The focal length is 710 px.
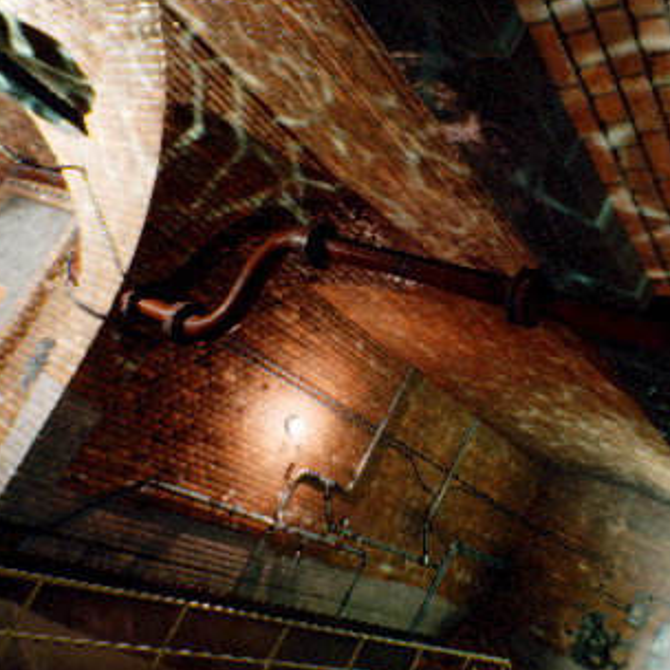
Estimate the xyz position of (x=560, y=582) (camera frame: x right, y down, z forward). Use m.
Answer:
(4.40, 4.79, 13.14)

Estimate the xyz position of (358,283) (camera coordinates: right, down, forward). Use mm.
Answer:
(278, -534, 7314)

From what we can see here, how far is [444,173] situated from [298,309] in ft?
15.2

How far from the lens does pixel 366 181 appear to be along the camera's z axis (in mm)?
5463

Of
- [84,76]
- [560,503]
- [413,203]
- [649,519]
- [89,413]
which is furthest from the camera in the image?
[560,503]

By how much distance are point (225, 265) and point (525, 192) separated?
4.18 metres

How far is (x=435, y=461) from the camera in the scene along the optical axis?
1145 cm

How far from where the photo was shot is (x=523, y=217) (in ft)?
11.3

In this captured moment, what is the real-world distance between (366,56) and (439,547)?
10306mm

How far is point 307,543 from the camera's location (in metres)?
9.81

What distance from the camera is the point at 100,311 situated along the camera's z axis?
6.72 meters

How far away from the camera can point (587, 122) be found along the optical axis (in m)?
2.73

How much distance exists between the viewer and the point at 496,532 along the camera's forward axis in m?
13.5

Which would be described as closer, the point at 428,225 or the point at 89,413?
the point at 428,225

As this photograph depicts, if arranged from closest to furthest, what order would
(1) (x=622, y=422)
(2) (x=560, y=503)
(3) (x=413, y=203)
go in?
1. (3) (x=413, y=203)
2. (1) (x=622, y=422)
3. (2) (x=560, y=503)

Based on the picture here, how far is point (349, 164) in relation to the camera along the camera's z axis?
5.32 metres

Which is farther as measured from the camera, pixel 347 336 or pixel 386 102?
pixel 347 336

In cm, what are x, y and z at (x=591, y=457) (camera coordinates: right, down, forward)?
(449, 213, 1175)

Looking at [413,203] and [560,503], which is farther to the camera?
[560,503]

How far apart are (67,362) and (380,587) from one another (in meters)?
6.61

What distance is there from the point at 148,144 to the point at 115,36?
90 centimetres

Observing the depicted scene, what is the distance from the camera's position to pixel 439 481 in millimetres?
11685

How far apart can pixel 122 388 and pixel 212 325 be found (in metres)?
1.90
